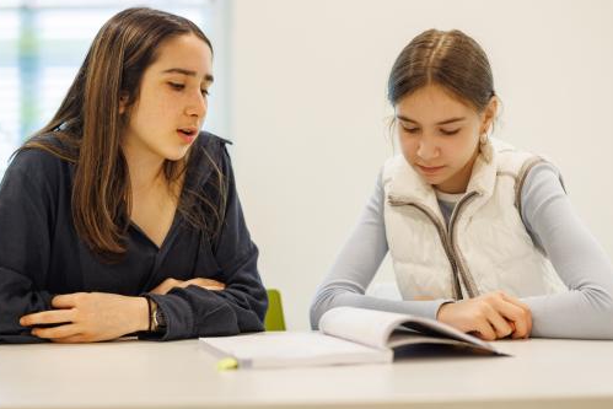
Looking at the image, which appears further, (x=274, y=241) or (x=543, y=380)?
(x=274, y=241)

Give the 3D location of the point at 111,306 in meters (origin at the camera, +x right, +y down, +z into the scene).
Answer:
(-0.31, 0.16, 1.42)

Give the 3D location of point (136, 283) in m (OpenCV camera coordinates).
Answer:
(-0.30, 0.14, 1.61)

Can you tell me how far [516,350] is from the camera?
1275mm

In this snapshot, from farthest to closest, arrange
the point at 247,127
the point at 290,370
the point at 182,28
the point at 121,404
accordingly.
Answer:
the point at 247,127 > the point at 182,28 > the point at 290,370 > the point at 121,404

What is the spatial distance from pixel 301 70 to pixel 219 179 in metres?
1.51

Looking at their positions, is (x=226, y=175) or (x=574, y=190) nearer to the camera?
(x=226, y=175)

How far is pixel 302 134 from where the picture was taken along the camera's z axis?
3173mm

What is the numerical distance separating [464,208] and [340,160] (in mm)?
1463

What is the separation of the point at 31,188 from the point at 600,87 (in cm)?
227

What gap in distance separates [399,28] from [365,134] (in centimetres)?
40

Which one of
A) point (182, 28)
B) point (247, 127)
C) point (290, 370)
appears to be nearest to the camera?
point (290, 370)

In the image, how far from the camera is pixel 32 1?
331 centimetres

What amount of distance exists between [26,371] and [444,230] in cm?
91

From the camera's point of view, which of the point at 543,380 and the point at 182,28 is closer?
the point at 543,380

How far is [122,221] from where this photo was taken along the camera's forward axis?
1.59m

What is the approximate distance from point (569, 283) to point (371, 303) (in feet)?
1.13

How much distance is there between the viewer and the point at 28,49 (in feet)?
10.8

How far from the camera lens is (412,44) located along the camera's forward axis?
1.76 meters

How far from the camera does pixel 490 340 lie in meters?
1.41

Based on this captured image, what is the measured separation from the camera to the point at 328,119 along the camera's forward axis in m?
3.17

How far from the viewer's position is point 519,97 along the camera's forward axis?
10.4 feet

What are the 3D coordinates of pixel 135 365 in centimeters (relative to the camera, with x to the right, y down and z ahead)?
(-22, 20, 114)
